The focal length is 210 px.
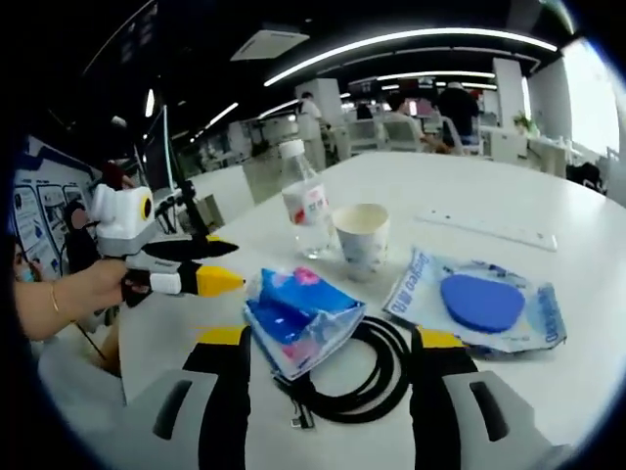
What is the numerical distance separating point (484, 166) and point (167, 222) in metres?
1.81

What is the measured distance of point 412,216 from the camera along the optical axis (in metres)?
0.36

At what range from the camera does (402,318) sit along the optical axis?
18.6 cm

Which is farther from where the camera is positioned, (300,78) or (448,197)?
(300,78)

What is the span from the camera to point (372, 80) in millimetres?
2519

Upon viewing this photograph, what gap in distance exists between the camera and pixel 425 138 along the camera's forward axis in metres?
2.05

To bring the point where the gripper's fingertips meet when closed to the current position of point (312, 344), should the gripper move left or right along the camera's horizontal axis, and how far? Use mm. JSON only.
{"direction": "left", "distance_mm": 22}

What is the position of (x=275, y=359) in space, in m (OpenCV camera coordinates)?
(-0.047, 0.112, 0.165)

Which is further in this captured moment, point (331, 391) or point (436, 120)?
point (436, 120)

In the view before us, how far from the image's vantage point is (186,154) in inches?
164.57

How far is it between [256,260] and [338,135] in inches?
131.57

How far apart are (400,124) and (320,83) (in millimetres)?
3580

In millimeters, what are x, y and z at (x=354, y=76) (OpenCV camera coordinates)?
(756, -4248, 4214)

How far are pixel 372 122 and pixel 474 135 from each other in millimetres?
1363

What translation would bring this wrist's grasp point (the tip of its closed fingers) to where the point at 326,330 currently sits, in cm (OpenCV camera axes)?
(-1.1, 1.9, 2.9)

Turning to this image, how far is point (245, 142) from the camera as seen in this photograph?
4.88m

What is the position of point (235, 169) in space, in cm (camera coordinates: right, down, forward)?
(-87.2, -65.8, 178.8)

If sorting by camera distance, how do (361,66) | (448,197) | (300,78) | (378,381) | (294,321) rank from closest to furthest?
(378,381) → (294,321) → (448,197) → (361,66) → (300,78)

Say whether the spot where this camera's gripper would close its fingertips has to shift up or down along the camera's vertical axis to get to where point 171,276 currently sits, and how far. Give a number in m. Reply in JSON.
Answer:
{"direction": "up", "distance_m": 0.022}

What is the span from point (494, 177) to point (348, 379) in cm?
65.4

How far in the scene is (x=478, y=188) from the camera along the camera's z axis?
415mm

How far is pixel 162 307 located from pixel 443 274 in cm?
45.6

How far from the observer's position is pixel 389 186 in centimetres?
51.5

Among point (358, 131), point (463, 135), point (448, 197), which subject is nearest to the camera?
point (448, 197)

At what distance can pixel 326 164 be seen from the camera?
3.50 m

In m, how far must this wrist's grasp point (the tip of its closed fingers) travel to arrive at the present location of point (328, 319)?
0.03

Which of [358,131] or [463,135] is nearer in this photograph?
[463,135]
